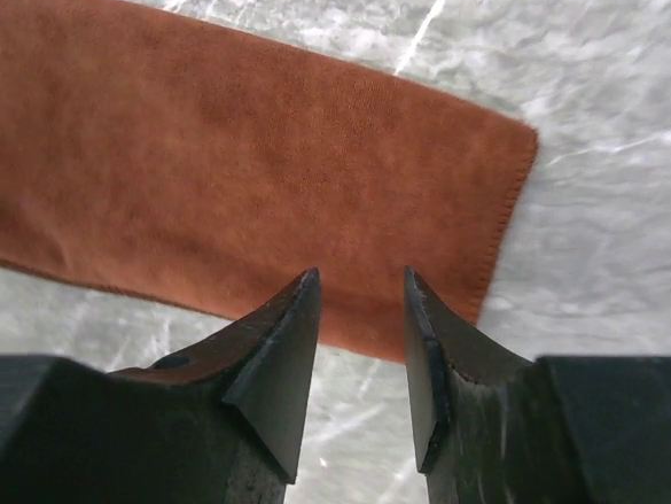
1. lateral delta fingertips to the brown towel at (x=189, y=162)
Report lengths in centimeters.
Probably 8.9 centimeters left.
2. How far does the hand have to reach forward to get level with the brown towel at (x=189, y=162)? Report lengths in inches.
About 3.4 inches, forward only.
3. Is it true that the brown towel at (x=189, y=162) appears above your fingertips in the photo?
Yes.
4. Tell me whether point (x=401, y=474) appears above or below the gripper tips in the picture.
In the picture, point (x=401, y=474) is below the gripper tips.
